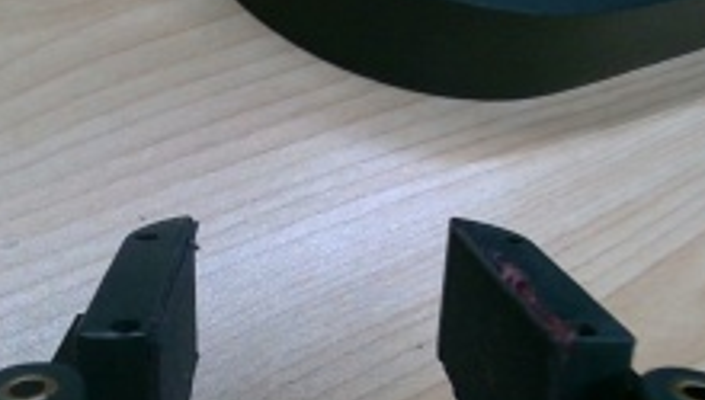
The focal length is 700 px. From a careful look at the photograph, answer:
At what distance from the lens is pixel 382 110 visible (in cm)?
17.9

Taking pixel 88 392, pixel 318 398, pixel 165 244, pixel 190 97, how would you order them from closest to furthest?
pixel 88 392
pixel 165 244
pixel 318 398
pixel 190 97

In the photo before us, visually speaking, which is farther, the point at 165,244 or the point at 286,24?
the point at 286,24

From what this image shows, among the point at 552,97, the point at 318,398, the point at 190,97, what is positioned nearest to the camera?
the point at 318,398

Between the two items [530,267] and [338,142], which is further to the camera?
[338,142]

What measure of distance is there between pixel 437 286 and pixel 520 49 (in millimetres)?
62

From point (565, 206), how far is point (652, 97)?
52 mm

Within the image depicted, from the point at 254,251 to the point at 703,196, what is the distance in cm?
11.6

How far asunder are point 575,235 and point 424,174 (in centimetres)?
3.8

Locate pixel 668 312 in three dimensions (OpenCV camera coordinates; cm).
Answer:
(7.0, 2.5, 16.6)

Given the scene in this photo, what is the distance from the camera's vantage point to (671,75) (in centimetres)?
21.3

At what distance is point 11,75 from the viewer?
0.516ft

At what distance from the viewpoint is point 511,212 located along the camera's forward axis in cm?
17.1

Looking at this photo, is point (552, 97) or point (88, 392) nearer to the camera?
point (88, 392)

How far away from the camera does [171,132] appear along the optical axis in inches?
6.29

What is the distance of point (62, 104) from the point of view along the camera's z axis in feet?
0.514

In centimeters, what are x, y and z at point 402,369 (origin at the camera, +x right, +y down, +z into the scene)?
(1.0, 3.4, 14.1)

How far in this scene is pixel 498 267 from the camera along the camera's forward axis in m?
0.089

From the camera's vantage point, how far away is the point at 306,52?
184mm

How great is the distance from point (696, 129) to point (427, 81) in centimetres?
7.7

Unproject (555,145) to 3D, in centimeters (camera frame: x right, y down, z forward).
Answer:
(5.1, -1.4, 18.6)

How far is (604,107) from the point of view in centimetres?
19.9

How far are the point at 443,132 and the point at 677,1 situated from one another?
2.52 inches
